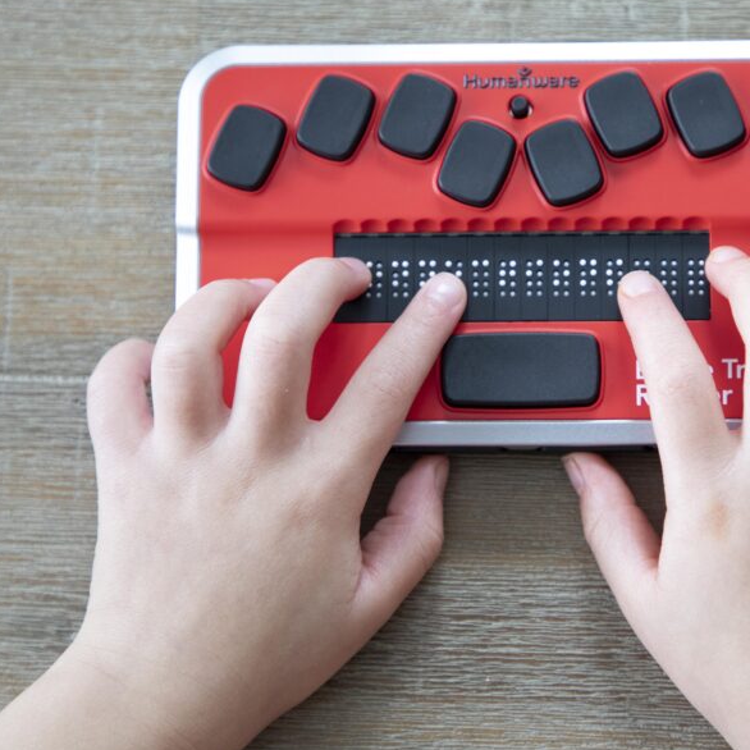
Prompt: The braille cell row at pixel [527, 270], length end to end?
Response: Roughly 8.9 cm.

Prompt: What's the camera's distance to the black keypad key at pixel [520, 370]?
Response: Close to 30.7 cm.

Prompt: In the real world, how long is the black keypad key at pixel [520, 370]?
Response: I'd say 3.8 cm.

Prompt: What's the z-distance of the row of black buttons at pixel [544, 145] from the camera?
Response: Roughly 31.2 cm from the viewpoint.

